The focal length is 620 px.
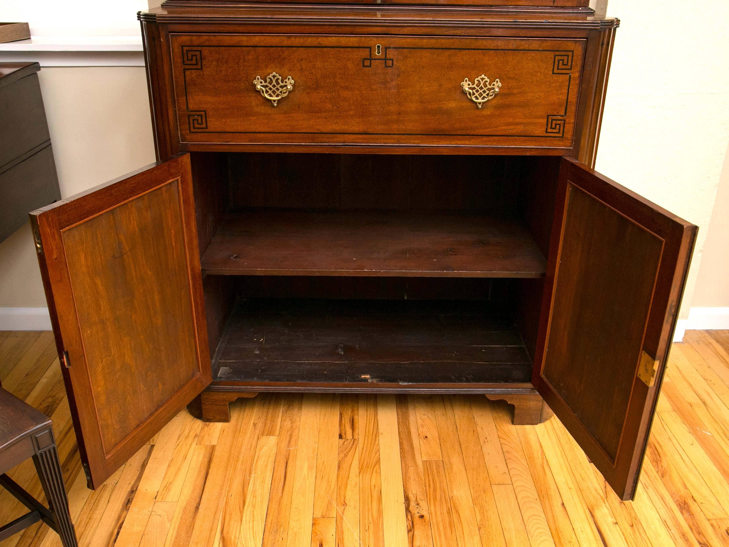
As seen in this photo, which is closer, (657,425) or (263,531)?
(263,531)

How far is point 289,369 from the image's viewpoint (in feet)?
5.93

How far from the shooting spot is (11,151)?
1770mm

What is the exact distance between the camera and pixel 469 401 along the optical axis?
1904mm

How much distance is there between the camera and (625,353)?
1.26 meters

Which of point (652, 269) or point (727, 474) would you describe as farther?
point (727, 474)

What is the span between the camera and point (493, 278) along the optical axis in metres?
2.00

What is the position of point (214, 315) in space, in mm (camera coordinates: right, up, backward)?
(-445, -126, -1864)

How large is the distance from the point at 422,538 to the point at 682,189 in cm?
137

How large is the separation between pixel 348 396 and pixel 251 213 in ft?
2.16

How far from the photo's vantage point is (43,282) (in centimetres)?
112

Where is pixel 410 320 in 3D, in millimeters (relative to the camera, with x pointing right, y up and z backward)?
(151, -156, -2055)

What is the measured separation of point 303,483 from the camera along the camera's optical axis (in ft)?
5.21

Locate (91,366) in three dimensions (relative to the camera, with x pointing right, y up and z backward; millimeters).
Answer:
(-547, -185, -1256)

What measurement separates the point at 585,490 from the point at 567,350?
374mm

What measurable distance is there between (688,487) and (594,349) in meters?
0.53

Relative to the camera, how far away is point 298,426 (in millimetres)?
1796

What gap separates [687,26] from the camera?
1775mm

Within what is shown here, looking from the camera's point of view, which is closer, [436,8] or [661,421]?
[436,8]

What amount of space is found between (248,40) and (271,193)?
67cm

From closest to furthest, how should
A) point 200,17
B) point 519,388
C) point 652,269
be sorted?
point 652,269
point 200,17
point 519,388

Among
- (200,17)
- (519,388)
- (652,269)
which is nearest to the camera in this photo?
(652,269)

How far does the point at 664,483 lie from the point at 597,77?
1030 millimetres
